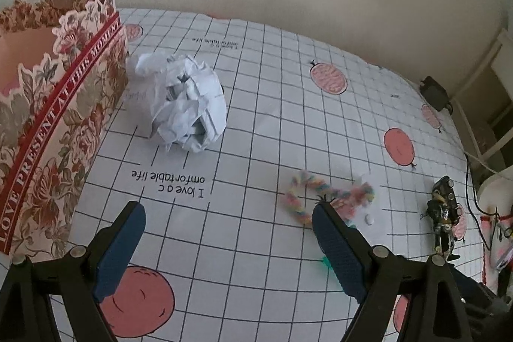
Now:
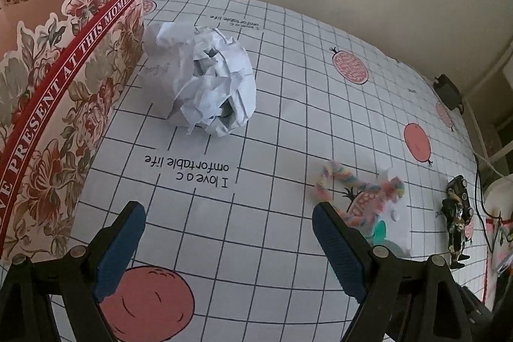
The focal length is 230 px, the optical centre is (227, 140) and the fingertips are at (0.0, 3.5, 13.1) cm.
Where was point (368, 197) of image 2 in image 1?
[343, 203]
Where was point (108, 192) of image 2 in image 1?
[100, 203]
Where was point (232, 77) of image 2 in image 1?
[200, 100]
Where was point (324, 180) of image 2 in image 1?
[294, 188]
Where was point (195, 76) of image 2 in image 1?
[168, 100]
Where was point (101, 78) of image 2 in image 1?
[91, 105]
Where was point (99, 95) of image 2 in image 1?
[90, 119]
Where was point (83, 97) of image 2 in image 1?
[76, 122]
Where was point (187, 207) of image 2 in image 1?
[167, 215]
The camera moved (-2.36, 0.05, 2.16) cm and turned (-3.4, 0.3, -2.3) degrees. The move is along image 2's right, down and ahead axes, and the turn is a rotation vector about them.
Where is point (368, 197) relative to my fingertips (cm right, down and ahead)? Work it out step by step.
In image 1: (343, 203)
Lens distortion: too large to triangulate
Depth ≈ 17.3 cm
Right of the camera ≈ 12.6 cm
Down from the camera ≈ 5.1 cm
From the fingertips = (right, down, depth) - fingertips = (12.6, 5.1, 17.3) - (0.0, 3.5, 13.1) = (12.6, 1.6, 4.2) cm
Between the fingers? no
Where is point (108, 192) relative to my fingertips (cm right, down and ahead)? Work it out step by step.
In image 1: (100, 203)
Lens distortion: too large to triangulate
Depth ≈ 15.7 cm
Right of the camera ≈ -9.2 cm
Down from the camera ≈ 4.0 cm
From the fingertips = (right, down, depth) - fingertips = (-9.2, 4.0, 15.7) - (0.0, 3.5, 13.1) = (-9.2, 0.5, 2.6) cm
Between the fingers? no
